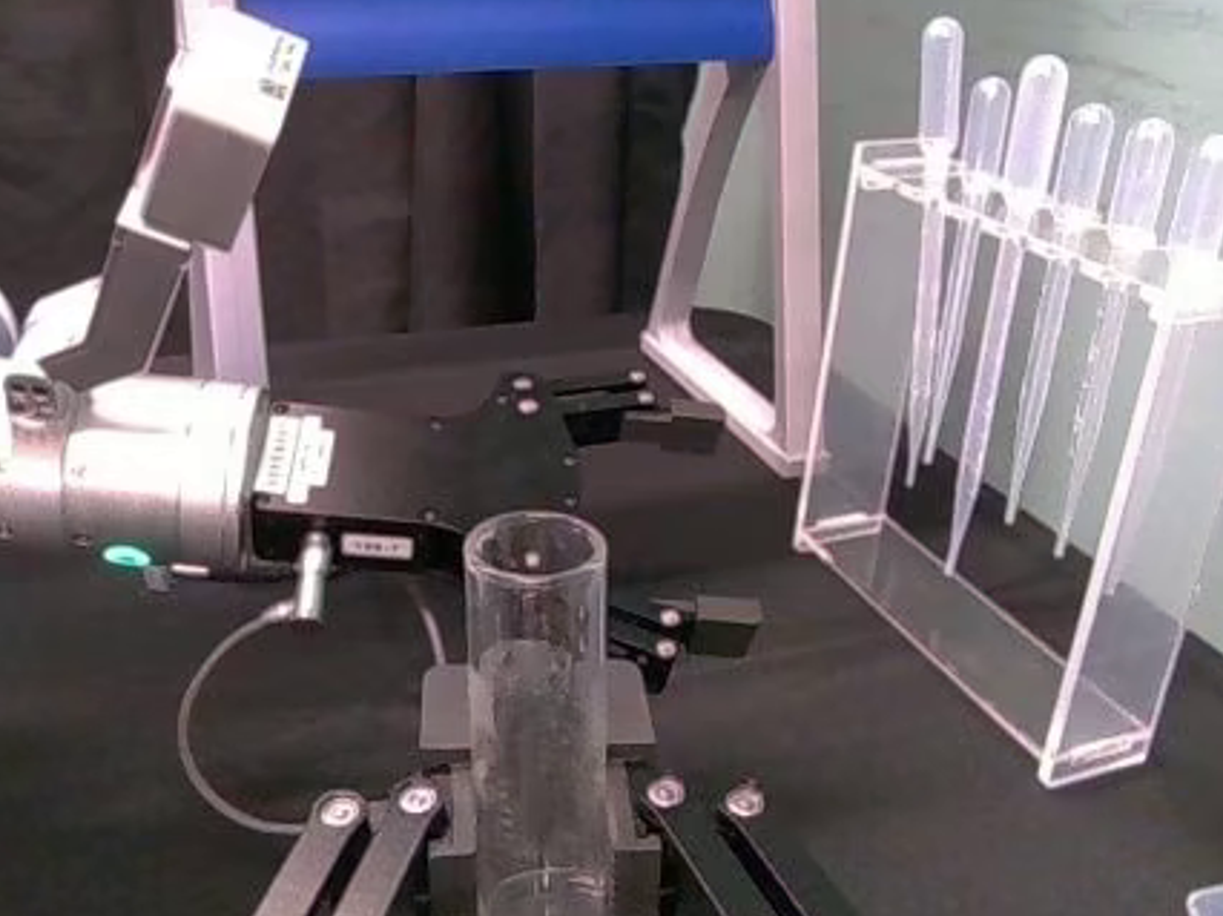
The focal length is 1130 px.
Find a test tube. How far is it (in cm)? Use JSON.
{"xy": [558, 793], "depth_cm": 14.1}
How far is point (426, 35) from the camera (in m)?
0.491
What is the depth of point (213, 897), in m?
0.343
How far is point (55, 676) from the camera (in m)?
0.436
